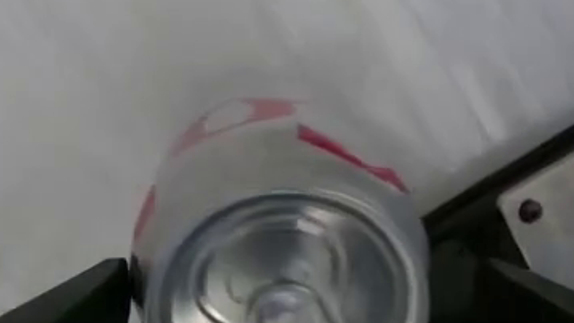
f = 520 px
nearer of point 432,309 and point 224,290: Point 224,290
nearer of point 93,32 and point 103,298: Point 103,298
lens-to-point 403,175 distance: 229 mm
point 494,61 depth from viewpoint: 218 mm
